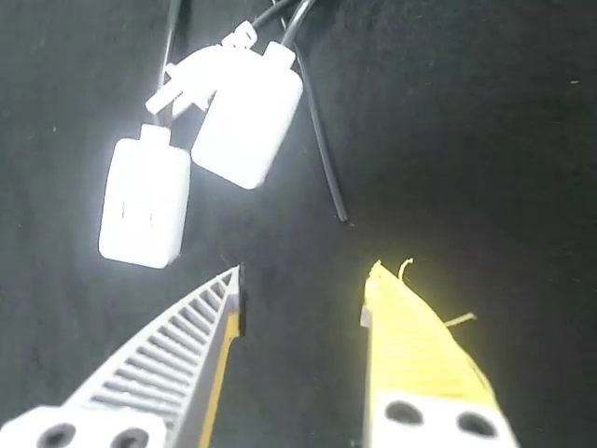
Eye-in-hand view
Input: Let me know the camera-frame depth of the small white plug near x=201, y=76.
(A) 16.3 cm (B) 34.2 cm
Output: A
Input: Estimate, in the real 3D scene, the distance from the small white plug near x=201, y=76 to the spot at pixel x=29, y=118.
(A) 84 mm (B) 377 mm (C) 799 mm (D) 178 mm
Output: A
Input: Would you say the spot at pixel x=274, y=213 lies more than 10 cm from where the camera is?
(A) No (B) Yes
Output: B
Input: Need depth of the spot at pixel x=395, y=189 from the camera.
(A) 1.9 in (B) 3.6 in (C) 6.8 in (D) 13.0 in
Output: C
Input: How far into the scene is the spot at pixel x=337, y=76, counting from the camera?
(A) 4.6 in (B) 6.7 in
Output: B
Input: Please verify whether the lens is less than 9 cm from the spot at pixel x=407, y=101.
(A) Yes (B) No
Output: B
